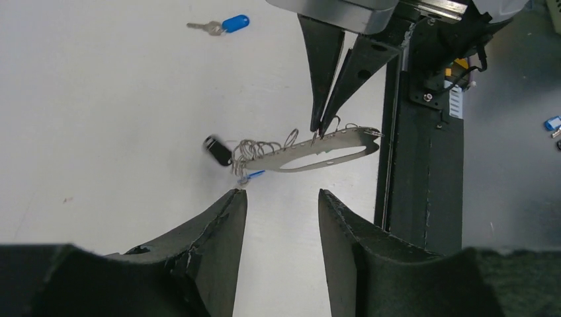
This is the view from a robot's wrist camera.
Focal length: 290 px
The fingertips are 10.0 inches off the tabletop.
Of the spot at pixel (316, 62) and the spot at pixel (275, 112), the spot at pixel (275, 112) is lower.
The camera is 15.8 inches above the tabletop.
